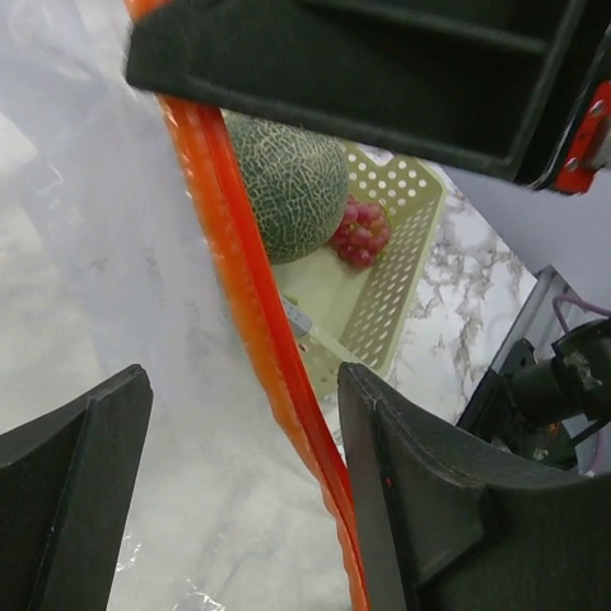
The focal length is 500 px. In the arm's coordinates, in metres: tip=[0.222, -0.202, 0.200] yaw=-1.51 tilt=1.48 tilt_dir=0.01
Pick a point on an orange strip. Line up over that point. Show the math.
Orange strip: pixel (199, 133)
Going straight down, the gripper lands at: (92, 504)
Offset right in the picture ≈ -0.039 m, after correcting for the viewing angle (in raw pixels, the point is right of the landing spot)
Offset up in the picture ≈ 0.024 m
Picture right, in the arm's axes = (cos(yaw), sin(yaw)) = (cos(-1.51), sin(-1.51)) = (0.061, -0.998)
Picture up, in the arm's axes = (-sin(yaw), cos(yaw)) = (0.998, 0.061)
Move = offset right × picture right + offset up × picture up = -0.039 × (0.061, -0.998) + 0.024 × (0.998, 0.061) = (0.022, 0.040) m
Goal = tip + move = (0.222, -0.202) + (0.022, 0.040) = (0.244, -0.162) m
Length of the move = √(0.022² + 0.040²) = 0.046 m
Lined up already (within 0.02 m)? 0.046 ≥ 0.02, so no
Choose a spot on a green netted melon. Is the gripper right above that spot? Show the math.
Green netted melon: pixel (294, 168)
Going straight down, the gripper lands at: (92, 504)
Offset right in the picture ≈ 0.073 m
Offset up in the picture ≈ 0.206 m
Picture right, in the arm's axes = (cos(yaw), sin(yaw)) = (cos(-1.51), sin(-1.51)) = (0.061, -0.998)
Picture up, in the arm's axes = (-sin(yaw), cos(yaw)) = (0.998, 0.061)
Move = offset right × picture right + offset up × picture up = 0.073 × (0.061, -0.998) + 0.206 × (0.998, 0.061) = (0.210, -0.060) m
Goal = tip + move = (0.222, -0.202) + (0.210, -0.060) = (0.432, -0.262) m
Length of the move = √(0.210² + (-0.060)²) = 0.218 m
Lined up (within 0.02 m)? 0.218 ≥ 0.02, so no
